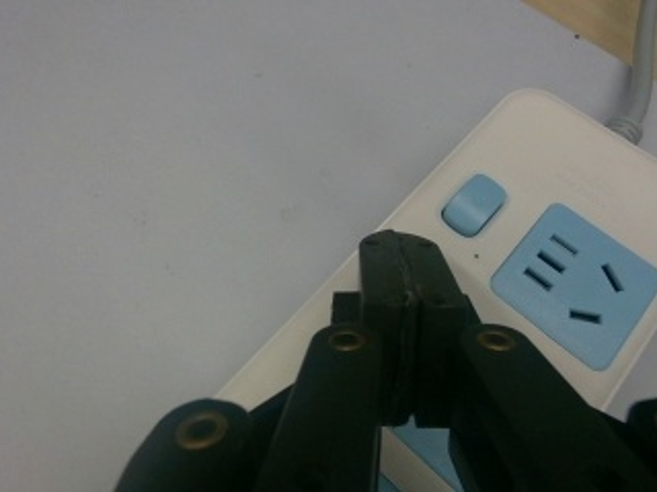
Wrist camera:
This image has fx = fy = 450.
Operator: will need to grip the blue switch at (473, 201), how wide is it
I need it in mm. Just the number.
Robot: 11
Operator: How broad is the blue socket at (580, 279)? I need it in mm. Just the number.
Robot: 33
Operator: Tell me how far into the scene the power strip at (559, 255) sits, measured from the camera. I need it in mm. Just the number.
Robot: 115
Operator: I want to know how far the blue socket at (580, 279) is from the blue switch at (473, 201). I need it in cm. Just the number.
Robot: 3
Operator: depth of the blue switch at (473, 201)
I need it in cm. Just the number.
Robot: 12
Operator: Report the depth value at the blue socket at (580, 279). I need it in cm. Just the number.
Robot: 11
